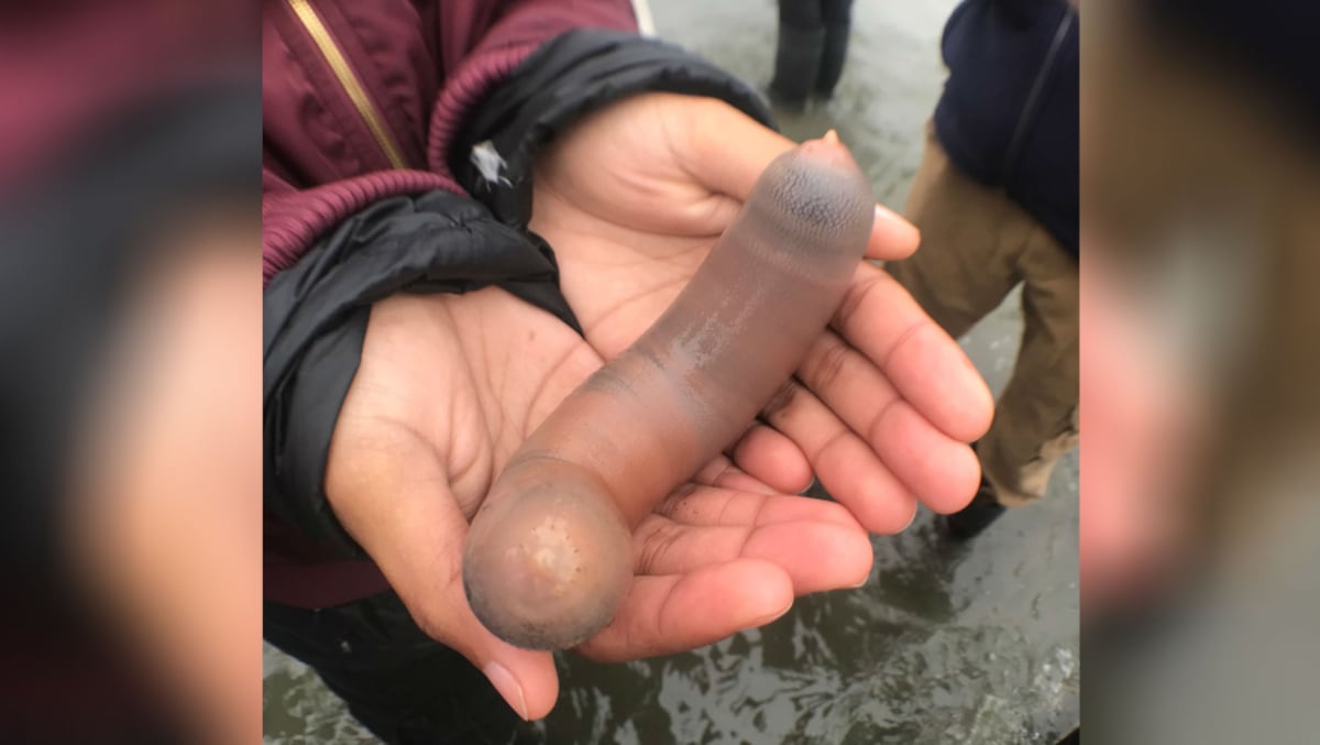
The gray marine worm at x=666, y=406 measures 41 mm across.
A ruler laid along the gray marine worm at x=666, y=406 would read about 170 mm.
In camera coordinates, the gray marine worm at x=666, y=406 has a depth of 295 mm.
